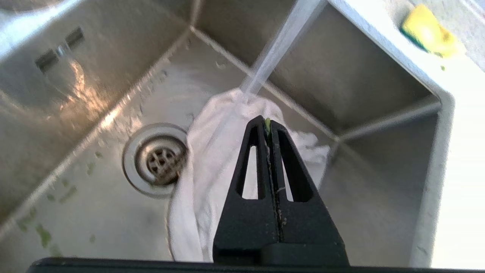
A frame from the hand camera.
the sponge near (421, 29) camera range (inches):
13.5
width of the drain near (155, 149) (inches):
4.0
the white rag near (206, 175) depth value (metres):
0.429
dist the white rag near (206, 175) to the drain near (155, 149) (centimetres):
9.9
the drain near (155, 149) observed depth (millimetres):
424
